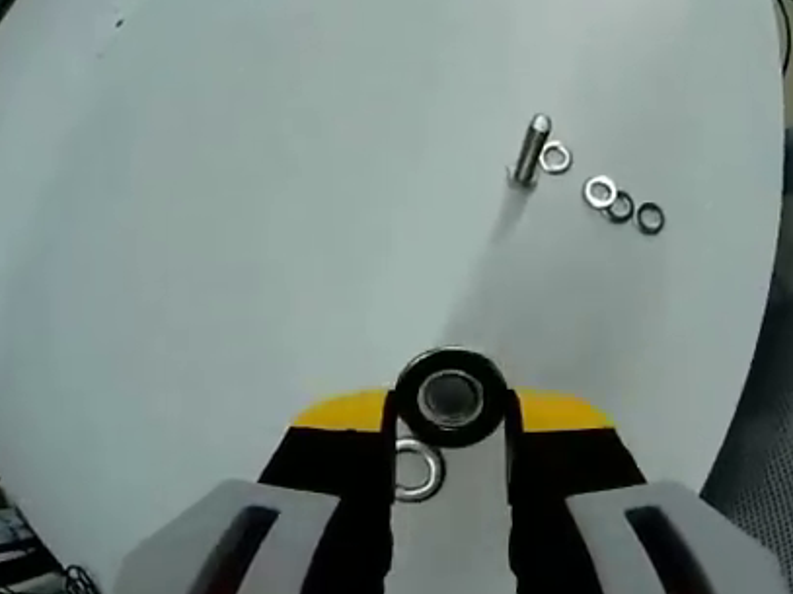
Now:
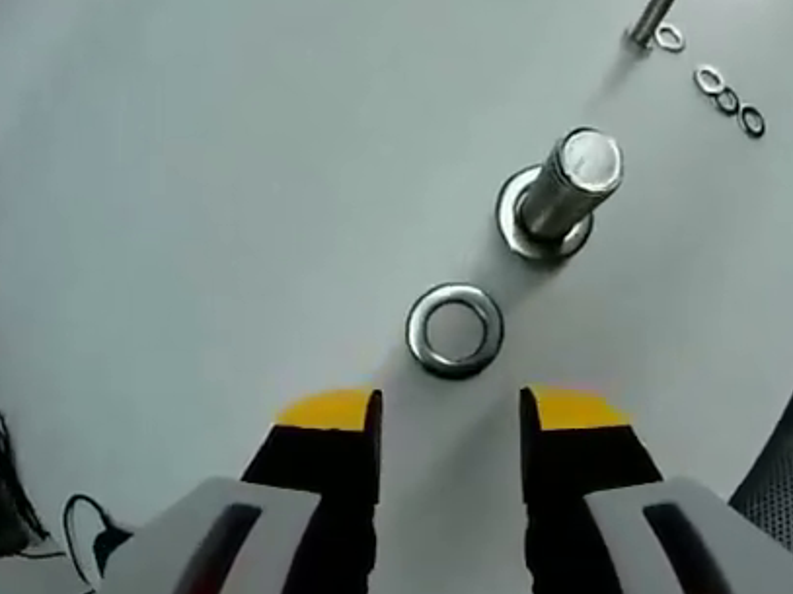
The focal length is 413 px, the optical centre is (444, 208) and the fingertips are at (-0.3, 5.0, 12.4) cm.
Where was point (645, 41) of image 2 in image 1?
[529, 178]
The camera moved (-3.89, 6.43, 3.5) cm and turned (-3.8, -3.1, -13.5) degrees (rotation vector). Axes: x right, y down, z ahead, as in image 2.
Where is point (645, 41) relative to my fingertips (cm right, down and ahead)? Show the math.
In image 1: (529, 178)
Lens distortion: too large to triangulate
Depth by eye ≈ 17.5 cm
Right of the camera ≈ 10.0 cm
Down from the camera ≈ -8.3 cm
From the fingertips = (right, down, depth) − fingertips = (10.0, -8.3, 17.5) − (-0.3, 5.0, 12.4) = (10.3, -13.3, 5.1) cm
Between the fingers? no
